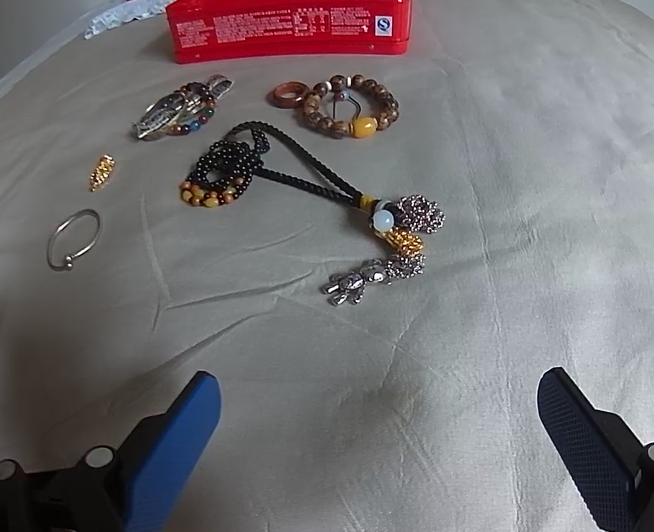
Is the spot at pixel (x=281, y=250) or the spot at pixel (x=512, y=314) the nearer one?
the spot at pixel (x=512, y=314)
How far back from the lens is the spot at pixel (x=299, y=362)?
159 millimeters
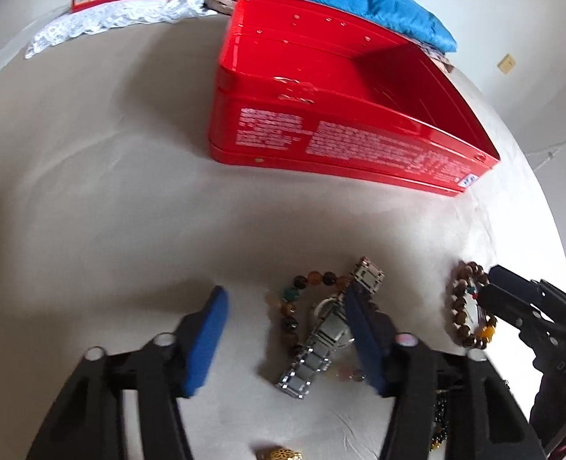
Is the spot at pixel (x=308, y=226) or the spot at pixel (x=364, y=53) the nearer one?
the spot at pixel (x=308, y=226)
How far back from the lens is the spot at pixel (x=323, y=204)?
165 millimeters
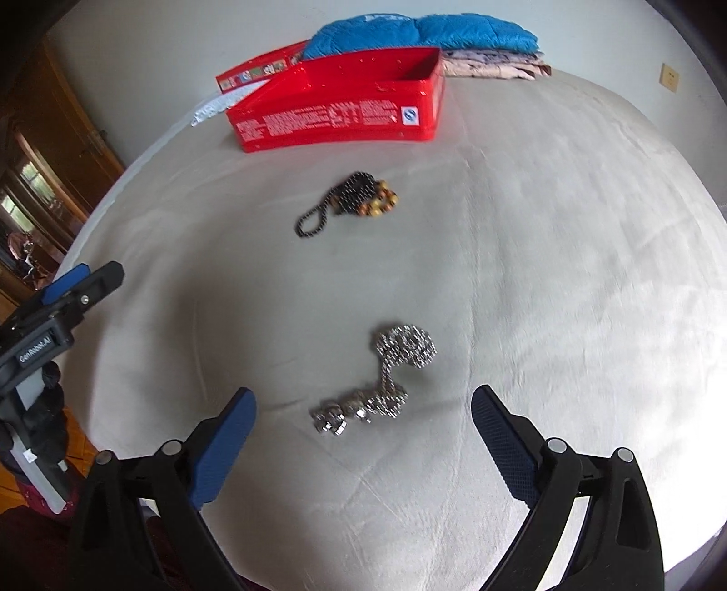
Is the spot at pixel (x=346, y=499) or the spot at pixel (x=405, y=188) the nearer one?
the spot at pixel (x=346, y=499)
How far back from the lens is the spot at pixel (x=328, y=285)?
174 millimeters
